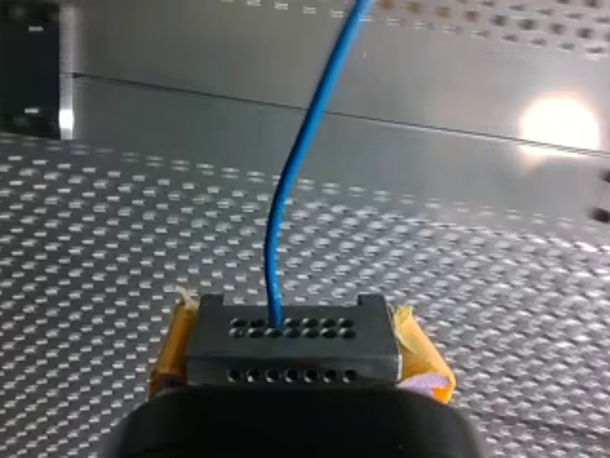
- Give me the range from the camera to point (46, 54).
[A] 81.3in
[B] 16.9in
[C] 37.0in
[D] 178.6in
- [B]
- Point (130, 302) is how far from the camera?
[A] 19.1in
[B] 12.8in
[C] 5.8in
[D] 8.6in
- [A]
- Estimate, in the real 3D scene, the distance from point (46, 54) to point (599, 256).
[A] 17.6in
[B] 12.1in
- [A]
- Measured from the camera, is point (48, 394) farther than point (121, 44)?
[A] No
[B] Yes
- [B]
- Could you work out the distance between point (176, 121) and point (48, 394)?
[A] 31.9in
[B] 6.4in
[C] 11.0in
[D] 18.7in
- [C]
